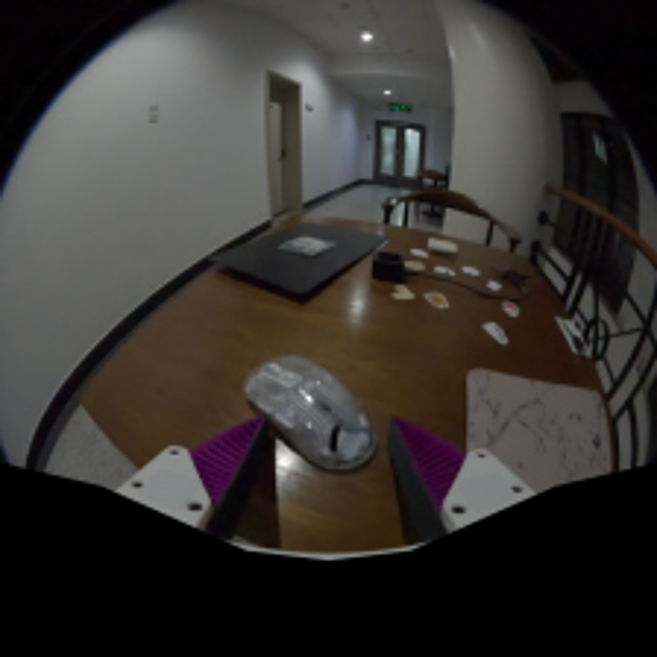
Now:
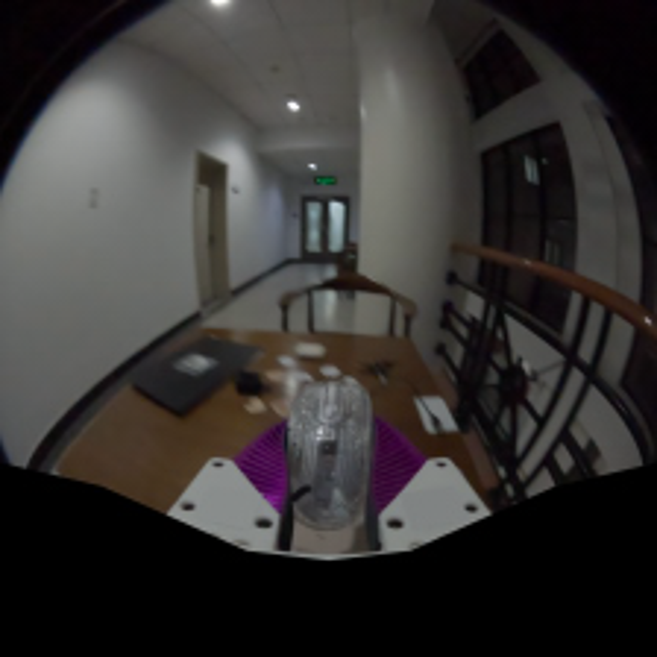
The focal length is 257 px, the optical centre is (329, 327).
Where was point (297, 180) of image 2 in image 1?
[371, 105]
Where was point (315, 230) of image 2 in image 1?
[389, 154]
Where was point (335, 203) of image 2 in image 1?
[411, 131]
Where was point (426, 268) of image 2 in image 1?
[522, 202]
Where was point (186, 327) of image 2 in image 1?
[255, 237]
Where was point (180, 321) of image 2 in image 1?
[249, 231]
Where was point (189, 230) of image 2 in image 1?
[261, 142]
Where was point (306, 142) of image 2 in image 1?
[381, 70]
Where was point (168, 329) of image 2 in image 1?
[237, 239]
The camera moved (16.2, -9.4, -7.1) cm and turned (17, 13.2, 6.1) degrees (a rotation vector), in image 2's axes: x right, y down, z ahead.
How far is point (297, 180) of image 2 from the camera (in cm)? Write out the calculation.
Match in image 1: (371, 105)
Lens distortion: too large to triangulate
Depth ≈ 615.1 cm
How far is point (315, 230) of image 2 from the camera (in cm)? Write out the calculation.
Match in image 1: (389, 154)
Lens distortion: too large to triangulate
Depth ≈ 668.6 cm
